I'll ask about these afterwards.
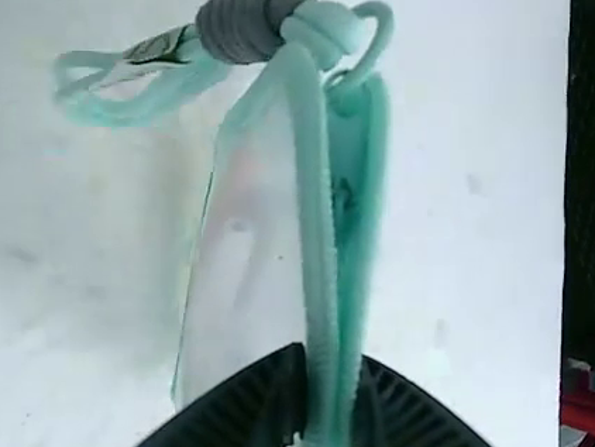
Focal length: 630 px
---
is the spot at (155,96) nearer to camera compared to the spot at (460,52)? yes
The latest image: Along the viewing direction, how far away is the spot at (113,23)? 30.2 cm
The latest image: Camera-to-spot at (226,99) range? 33.1 cm
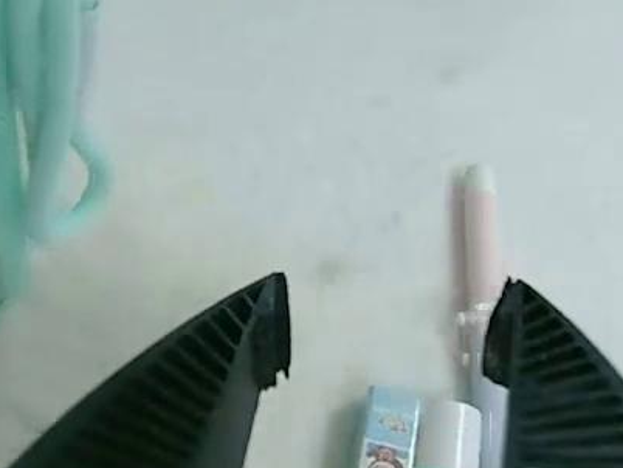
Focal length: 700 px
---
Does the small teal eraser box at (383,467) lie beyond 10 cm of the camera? yes
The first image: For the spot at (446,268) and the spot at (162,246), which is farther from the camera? the spot at (446,268)
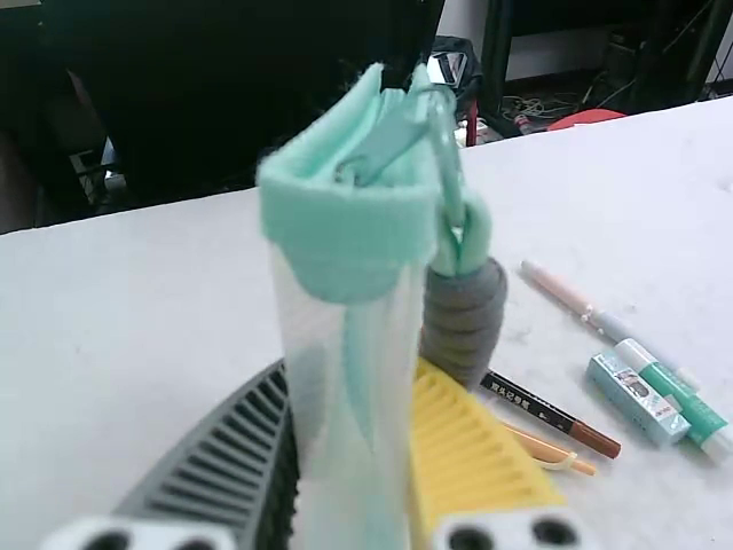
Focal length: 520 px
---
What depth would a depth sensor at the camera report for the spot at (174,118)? 60.1 cm
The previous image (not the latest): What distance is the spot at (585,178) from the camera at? 27.4 cm
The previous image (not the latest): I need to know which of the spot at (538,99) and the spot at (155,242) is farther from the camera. the spot at (538,99)
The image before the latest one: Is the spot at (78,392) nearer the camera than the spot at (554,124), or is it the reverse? the spot at (78,392)
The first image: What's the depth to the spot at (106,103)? 30.0 cm
